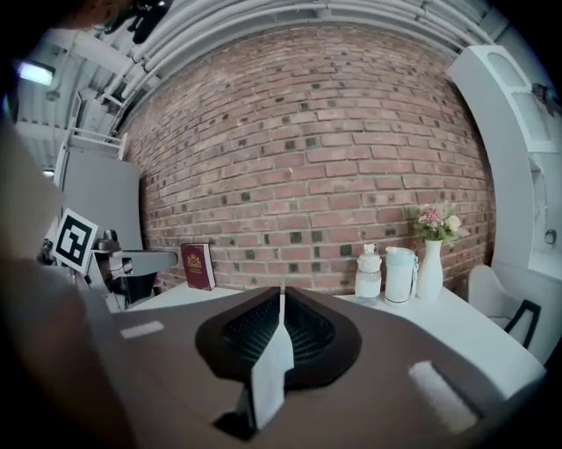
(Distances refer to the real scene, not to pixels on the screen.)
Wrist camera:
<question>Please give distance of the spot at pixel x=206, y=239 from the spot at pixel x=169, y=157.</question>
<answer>Best guess: 56.1 centimeters.</answer>
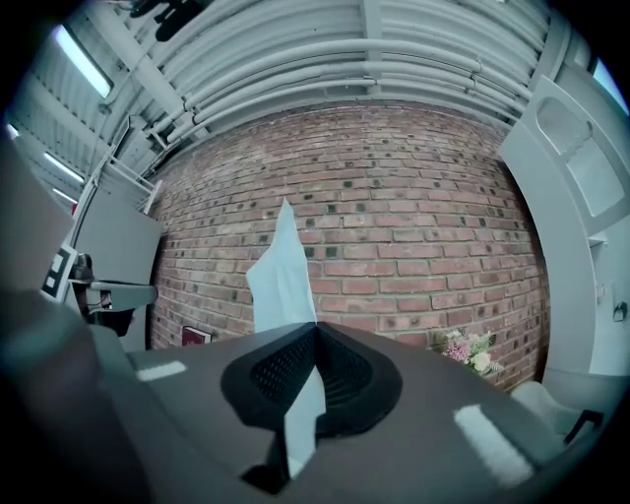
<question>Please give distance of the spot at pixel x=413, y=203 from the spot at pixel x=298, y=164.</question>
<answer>Best guess: 55.2 centimeters.</answer>
